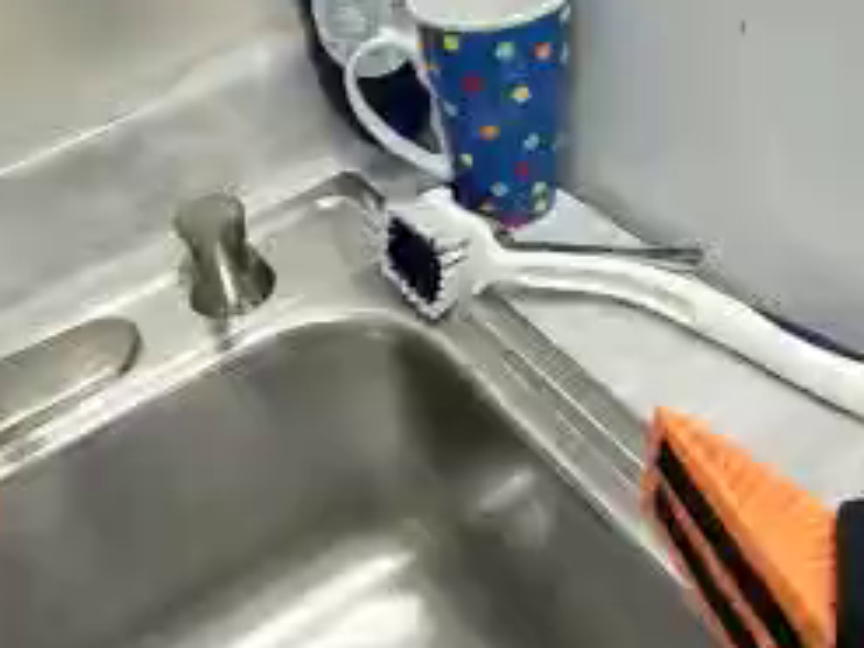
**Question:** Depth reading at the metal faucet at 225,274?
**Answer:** 19.2 in

